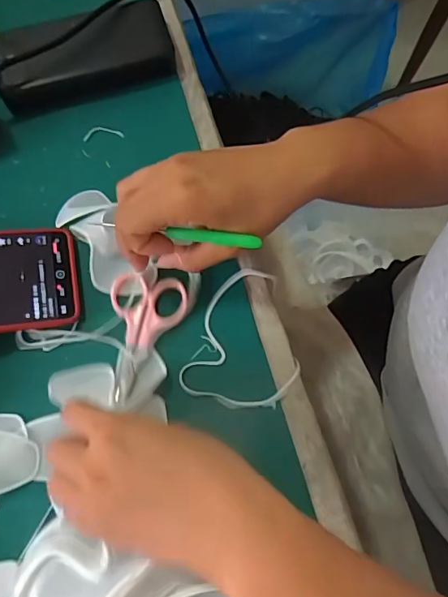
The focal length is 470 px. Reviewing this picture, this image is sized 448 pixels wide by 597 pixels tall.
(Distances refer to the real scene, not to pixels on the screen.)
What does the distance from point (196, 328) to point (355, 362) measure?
0.629ft

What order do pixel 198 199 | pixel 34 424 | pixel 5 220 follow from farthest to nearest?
1. pixel 5 220
2. pixel 34 424
3. pixel 198 199

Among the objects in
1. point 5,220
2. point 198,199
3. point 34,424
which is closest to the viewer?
point 198,199

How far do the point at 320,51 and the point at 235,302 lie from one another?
3.081 ft

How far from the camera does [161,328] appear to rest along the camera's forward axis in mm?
350

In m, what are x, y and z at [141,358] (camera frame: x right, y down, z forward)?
(-0.061, 0.043, 0.343)

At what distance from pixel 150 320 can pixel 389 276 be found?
0.335 meters

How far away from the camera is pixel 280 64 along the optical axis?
3.590ft

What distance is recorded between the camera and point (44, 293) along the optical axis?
346 mm

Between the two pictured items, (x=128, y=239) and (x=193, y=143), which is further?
(x=193, y=143)

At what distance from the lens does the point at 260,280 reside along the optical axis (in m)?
0.369

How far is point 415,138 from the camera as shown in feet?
1.123

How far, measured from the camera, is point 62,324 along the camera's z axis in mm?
346

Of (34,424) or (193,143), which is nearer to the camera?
(34,424)

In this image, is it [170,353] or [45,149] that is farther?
[45,149]

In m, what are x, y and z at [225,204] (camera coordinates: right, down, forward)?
(0.000, -0.059, 0.286)

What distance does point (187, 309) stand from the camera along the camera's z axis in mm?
357

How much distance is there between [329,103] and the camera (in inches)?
48.98

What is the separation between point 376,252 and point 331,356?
1.994 feet

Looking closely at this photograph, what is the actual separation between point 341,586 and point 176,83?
396mm

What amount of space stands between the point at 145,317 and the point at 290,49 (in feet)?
3.079

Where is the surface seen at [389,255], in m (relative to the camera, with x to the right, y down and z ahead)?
(0.351, -0.094, 1.022)

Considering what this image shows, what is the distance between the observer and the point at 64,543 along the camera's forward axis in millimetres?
291
